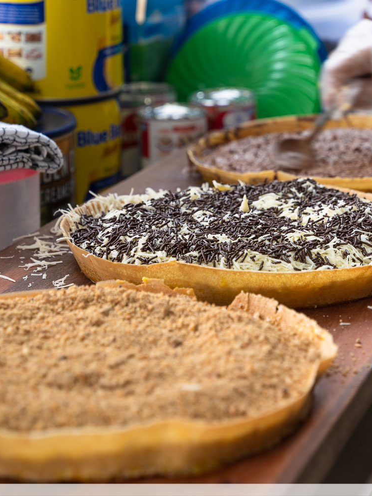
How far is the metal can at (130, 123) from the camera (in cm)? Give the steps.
Edges: (129, 82), (132, 174)
Real size ≈ 8.3 cm
Size in the image = sqrt((132 - 129)^2 + (174 - 82)^2) = 92 px
Focal length ≈ 1920 px
Distance = focal length * real size / size in the image = 1920 * 8.3 / 92 = 173.2 cm
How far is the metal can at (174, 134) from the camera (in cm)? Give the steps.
Edges: (139, 127), (207, 127)
Real size ≈ 5.9 cm
Size in the image = 207 - 139 = 68 px
Distance = focal length * real size / size in the image = 1920 * 5.9 / 68 = 166.6 cm
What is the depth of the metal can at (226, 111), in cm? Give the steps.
Edges: (191, 103), (253, 93)
Real size ≈ 5.7 cm
Size in the image = sqrt((253 - 191)^2 + (103 - 93)^2) = 63 px
Distance = focal length * real size / size in the image = 1920 * 5.7 / 63 = 173.7 cm
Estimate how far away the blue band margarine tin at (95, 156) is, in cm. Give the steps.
Edges: (66, 105), (79, 204)
Real size ≈ 8.4 cm
Size in the image = sqrt((79 - 66)^2 + (204 - 105)^2) = 100 px
Distance = focal length * real size / size in the image = 1920 * 8.4 / 100 = 161.3 cm
